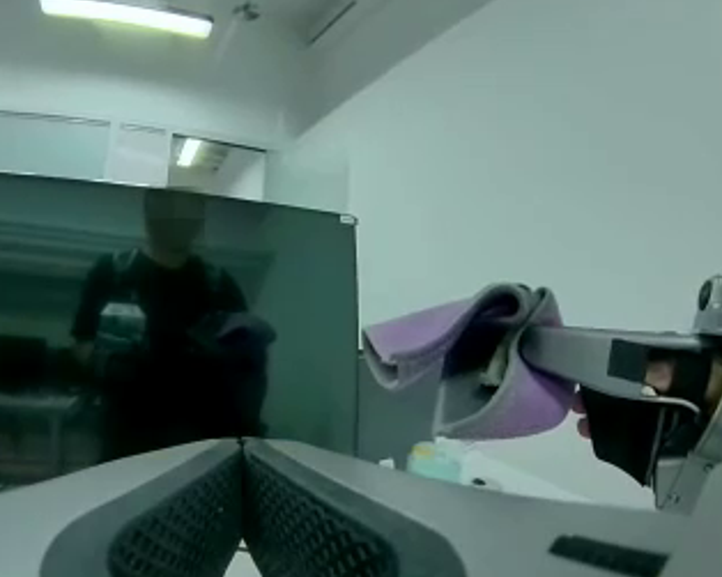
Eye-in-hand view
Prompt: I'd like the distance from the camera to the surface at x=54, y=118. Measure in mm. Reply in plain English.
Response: The surface at x=54, y=118 appears at a camera distance of 2017 millimetres.

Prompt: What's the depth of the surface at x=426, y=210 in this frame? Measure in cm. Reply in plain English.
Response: From the lens, the surface at x=426, y=210 is about 213.3 centimetres away.

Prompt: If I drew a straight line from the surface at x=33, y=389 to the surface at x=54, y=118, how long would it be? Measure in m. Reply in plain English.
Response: The estimated distance from the surface at x=54, y=118 to the surface at x=33, y=389 is 3.299 metres.

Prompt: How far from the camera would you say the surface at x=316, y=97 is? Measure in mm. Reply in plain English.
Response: From where the picture was taken, the surface at x=316, y=97 is about 3469 millimetres away.

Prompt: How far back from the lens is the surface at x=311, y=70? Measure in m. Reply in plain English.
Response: The camera sees the surface at x=311, y=70 at a depth of 3.588 metres.

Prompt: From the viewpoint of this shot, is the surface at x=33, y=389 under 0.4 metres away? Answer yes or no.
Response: yes

